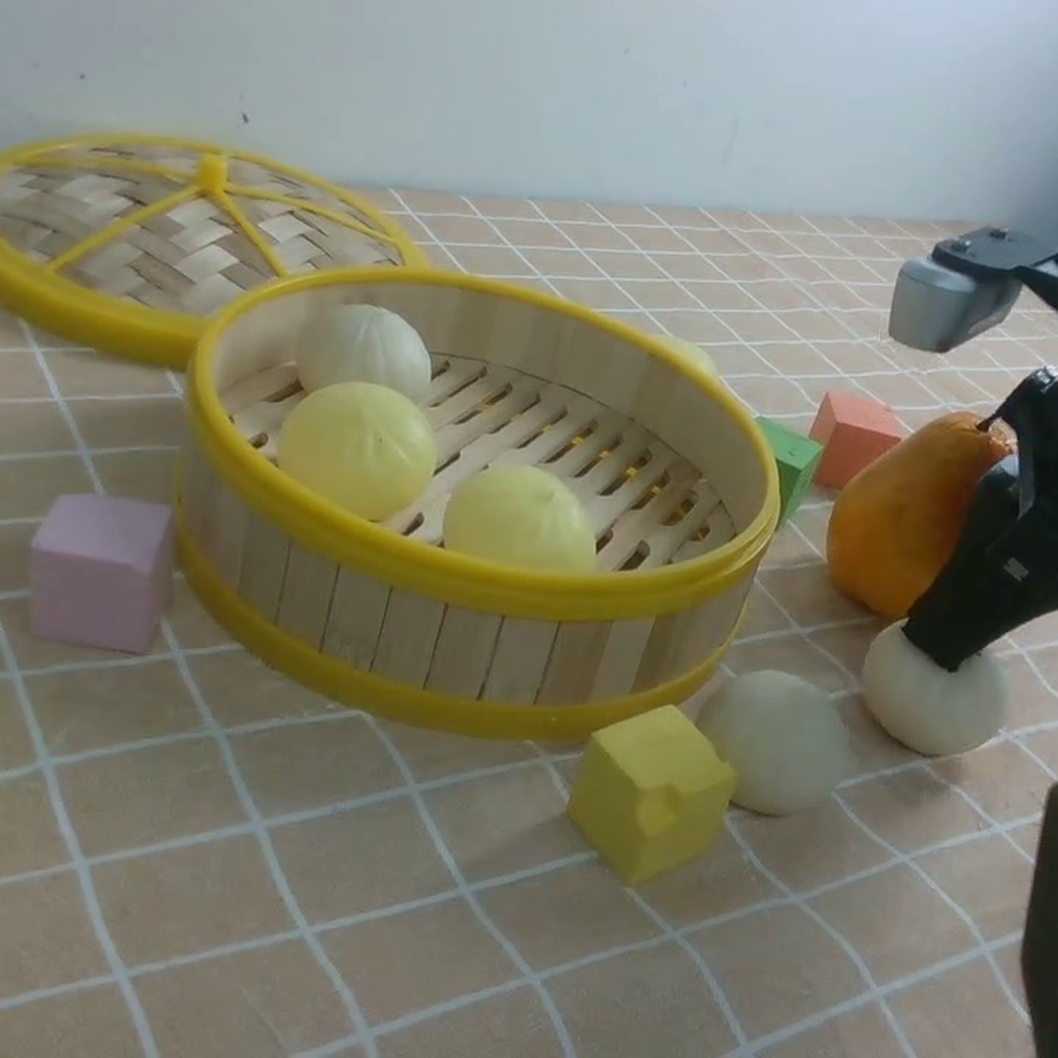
### In the picture, would the yellow bun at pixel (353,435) be moved right or left to get to the yellow cube at pixel (653,788)?
right

### For reaching the yellow bun, does the yellow cube at pixel (653,788) go up or down in the picture?
up

### With fingers that open to 69 millimetres, is the yellow cube at pixel (653,788) narrow enough for the gripper to close around it? Yes or no?
yes

